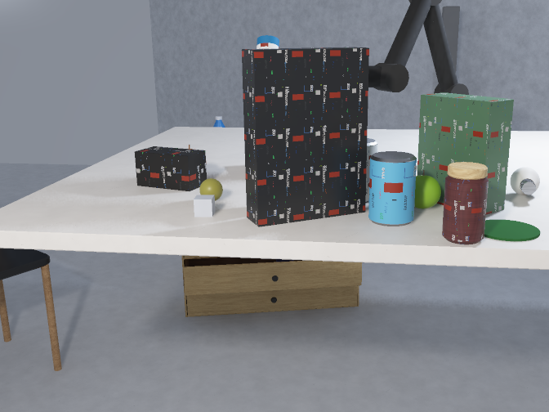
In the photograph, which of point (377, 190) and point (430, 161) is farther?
point (430, 161)

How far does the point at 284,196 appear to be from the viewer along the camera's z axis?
3.262 feet

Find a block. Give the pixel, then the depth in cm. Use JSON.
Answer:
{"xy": [204, 205], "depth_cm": 104.7}

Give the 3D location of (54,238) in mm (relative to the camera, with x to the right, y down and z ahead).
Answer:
(-348, 51, 986)

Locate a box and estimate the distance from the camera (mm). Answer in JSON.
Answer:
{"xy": [305, 132], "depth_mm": 980}

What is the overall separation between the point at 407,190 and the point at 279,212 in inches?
8.15

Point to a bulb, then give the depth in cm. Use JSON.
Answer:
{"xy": [524, 181], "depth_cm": 110.4}

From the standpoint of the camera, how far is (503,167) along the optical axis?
103.1 cm

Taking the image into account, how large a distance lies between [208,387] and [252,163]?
1.477 m

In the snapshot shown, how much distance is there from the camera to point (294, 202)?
1.003m

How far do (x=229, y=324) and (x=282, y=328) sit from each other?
240mm

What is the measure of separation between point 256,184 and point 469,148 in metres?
0.366

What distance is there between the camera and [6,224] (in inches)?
40.62

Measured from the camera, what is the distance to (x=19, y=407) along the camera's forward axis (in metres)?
2.163

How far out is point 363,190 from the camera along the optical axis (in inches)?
41.22

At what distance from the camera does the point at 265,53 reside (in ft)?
3.027

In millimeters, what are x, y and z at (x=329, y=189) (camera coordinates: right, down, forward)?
(92, -28, 1022)

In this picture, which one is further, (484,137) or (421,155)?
(421,155)

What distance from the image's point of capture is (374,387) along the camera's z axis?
222.0 cm

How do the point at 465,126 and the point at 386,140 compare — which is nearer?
the point at 465,126
